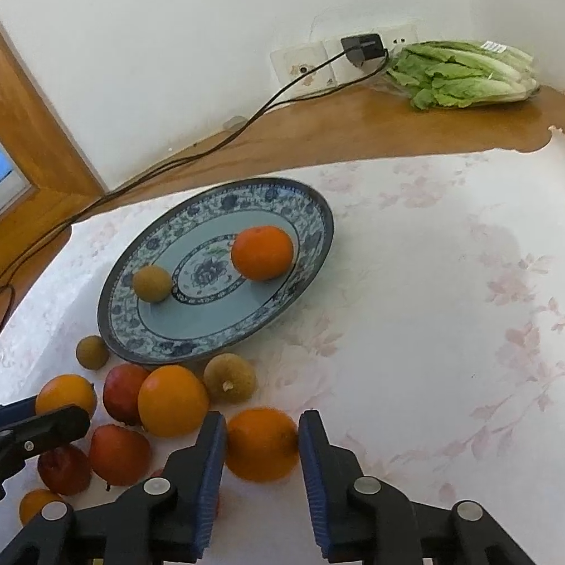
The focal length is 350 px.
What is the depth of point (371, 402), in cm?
14.5
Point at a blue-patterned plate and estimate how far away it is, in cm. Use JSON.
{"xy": [308, 210], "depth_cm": 22.3}
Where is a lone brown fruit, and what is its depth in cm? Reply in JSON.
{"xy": [92, 352], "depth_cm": 21.1}
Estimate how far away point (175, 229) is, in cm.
27.8
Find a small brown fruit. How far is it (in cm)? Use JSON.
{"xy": [152, 283], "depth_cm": 21.9}
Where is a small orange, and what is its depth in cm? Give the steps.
Pixel: (262, 253)
Edges: (230, 253), (295, 253)
Span in the image = 295 − 230 = 65 px
Physical span ≈ 3.7 cm
Depth = focal length × physical span ÷ span in the image = 350 × 3.7 ÷ 65 = 19.9 cm
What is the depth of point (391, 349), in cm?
15.5
